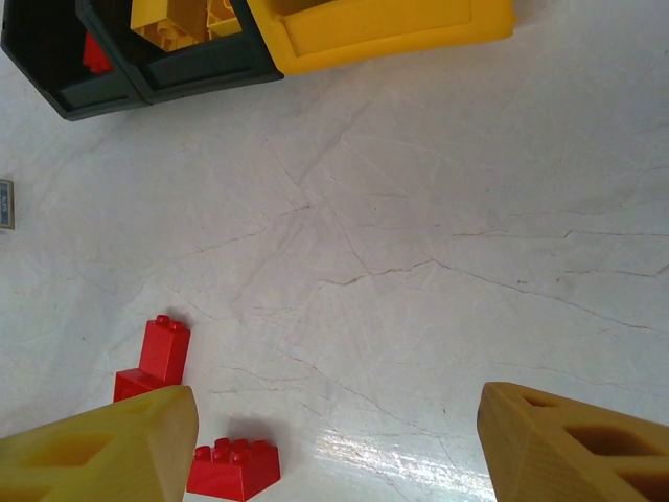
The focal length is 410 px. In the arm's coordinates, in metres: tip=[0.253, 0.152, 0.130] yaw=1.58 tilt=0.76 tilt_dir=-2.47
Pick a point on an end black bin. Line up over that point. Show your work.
End black bin: at (235, 60)
Where the gripper would land: (463, 350)
Error right in the image ≈ -0.111 m
Error up in the image ≈ 0.162 m
Image right, in the arm's axes = (cos(yaw), sin(yaw)) = (cos(1.58), sin(1.58)) = (-0.009, 1.000)
Image up, in the arm's axes = (-sin(yaw), cos(yaw)) = (-1.000, -0.009)
Move = error right × image right + error up × image up = -0.111 × (-0.009, 1.000) + 0.162 × (-1.000, -0.009) = (-0.161, -0.112) m
New position = tip + move = (0.253, 0.152) + (-0.161, -0.112) = (0.092, 0.040) m
Distance to move = √((-0.161)² + (-0.112)²) = 0.196 m
Lined up already (within 0.02 m)? 0.196 ≥ 0.02, so no
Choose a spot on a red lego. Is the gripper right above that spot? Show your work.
Red lego: at (165, 335)
Where the gripper would land: (463, 350)
Error right in the image ≈ -0.202 m
Error up in the image ≈ 0.001 m
Image right, in the arm's axes = (cos(yaw), sin(yaw)) = (cos(1.58), sin(1.58)) = (-0.009, 1.000)
Image up, in the arm's axes = (-sin(yaw), cos(yaw)) = (-1.000, -0.009)
Move = error right × image right + error up × image up = -0.202 × (-0.009, 1.000) + 0.001 × (-1.000, -0.009) = (0.001, -0.202) m
New position = tip + move = (0.253, 0.152) + (0.001, -0.202) = (0.254, -0.050) m
Distance to move = √(0.001² + (-0.202)²) = 0.202 m
Lined up (within 0.02 m)? 0.202 ≥ 0.02, so no
